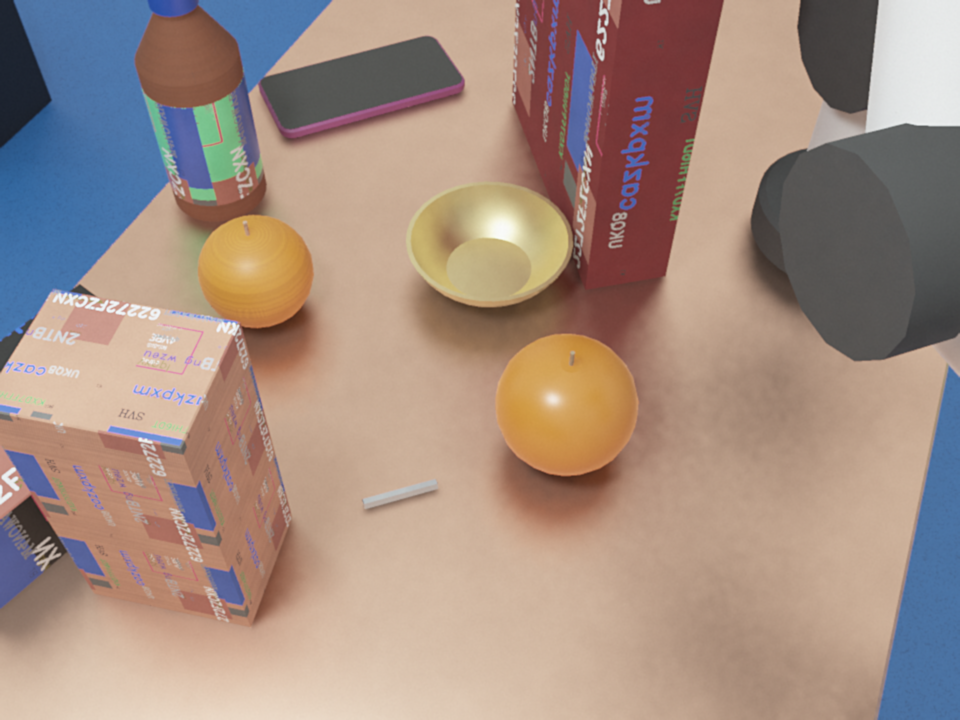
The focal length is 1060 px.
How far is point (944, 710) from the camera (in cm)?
126.2
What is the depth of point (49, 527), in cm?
56.0
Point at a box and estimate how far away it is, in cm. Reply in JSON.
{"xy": [148, 453], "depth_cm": 43.2}
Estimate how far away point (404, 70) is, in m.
0.837
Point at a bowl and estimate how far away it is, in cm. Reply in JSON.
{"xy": [489, 243], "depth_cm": 72.6}
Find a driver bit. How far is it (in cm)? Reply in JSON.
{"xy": [400, 494], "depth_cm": 60.1}
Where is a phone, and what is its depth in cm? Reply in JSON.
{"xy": [360, 86], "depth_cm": 82.4}
